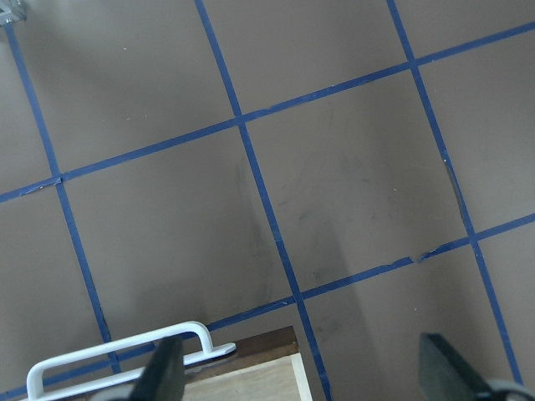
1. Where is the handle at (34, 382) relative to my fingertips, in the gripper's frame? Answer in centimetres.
left: 22 cm / down: 12 cm / forward: 18 cm
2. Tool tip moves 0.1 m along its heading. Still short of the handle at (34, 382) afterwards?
yes
